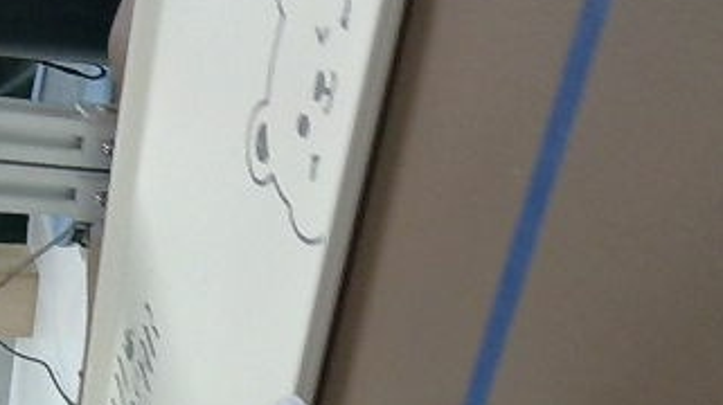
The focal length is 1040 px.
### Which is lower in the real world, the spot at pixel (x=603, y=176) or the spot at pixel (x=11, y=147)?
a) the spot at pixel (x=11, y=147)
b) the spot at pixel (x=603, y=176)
b

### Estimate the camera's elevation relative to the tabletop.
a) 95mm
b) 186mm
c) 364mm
b

